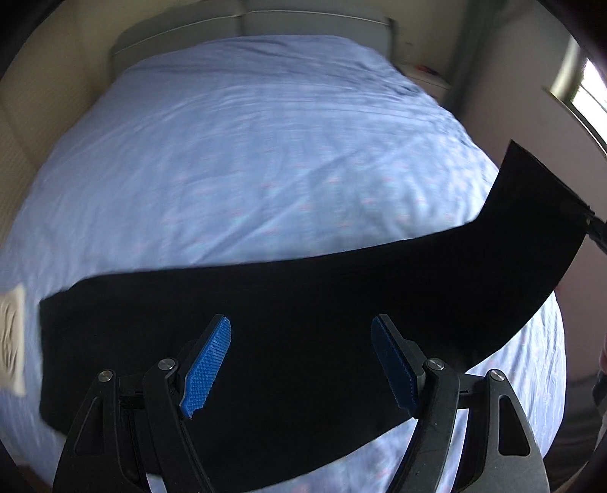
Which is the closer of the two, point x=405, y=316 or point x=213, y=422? Point x=213, y=422
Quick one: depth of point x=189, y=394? Approximately 2.4 in
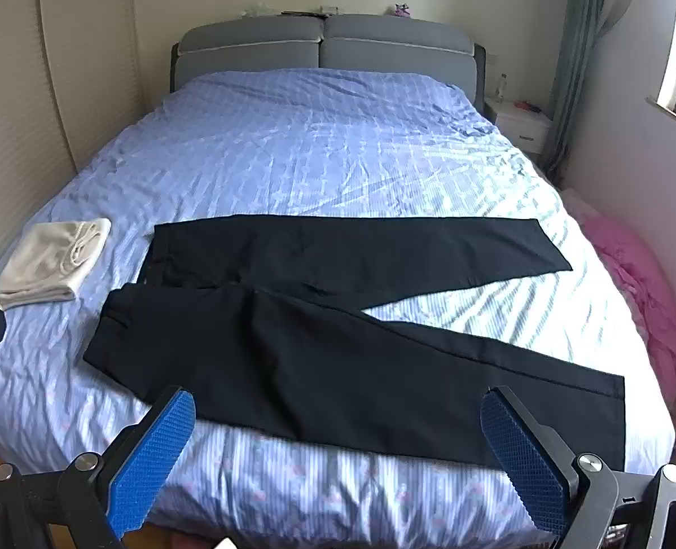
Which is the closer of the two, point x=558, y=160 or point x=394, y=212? Point x=394, y=212
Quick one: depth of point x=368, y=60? Approximately 64.0 in
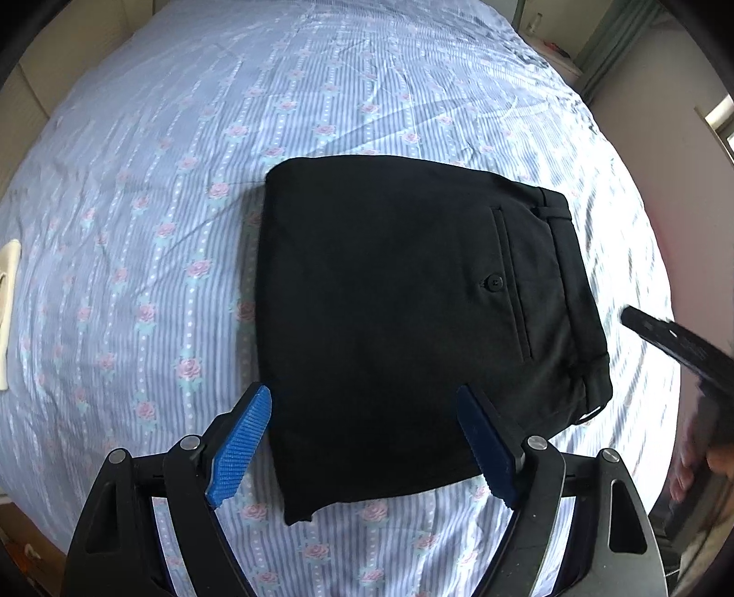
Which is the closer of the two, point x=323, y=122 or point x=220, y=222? Point x=220, y=222
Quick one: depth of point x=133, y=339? Approximately 7.7 in
